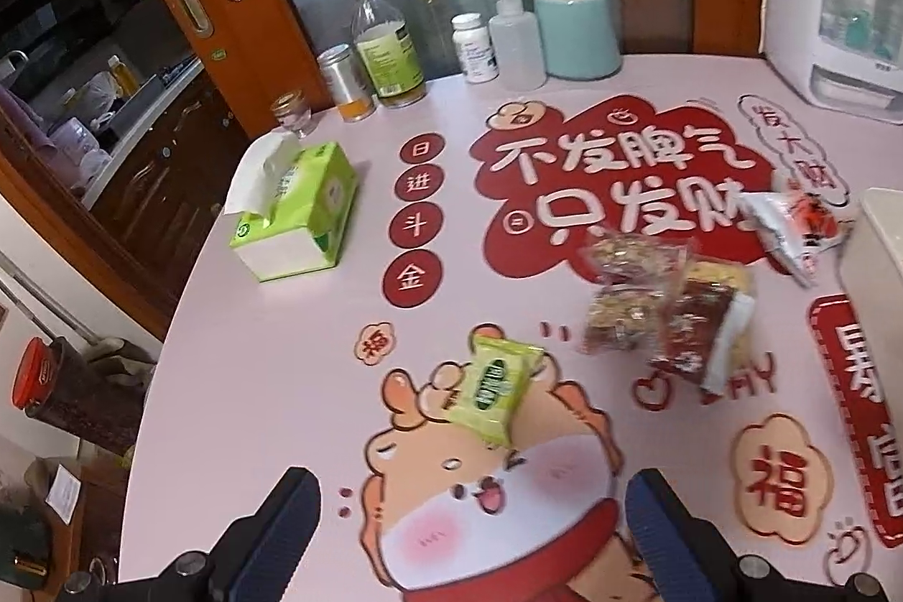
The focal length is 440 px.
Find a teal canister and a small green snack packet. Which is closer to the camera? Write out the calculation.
Teal canister: pixel (579, 29), depth: about 42.5 cm
Small green snack packet: pixel (491, 391), depth: about 29.0 cm
Depths: 29.0 < 42.5
Closer: small green snack packet
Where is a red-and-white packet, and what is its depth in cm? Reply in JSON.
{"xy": [798, 226], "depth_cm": 26.3}
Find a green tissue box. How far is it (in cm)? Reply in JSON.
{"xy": [295, 208], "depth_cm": 36.5}
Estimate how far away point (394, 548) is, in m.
0.269
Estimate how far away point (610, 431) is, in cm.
27.6
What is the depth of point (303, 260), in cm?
39.5
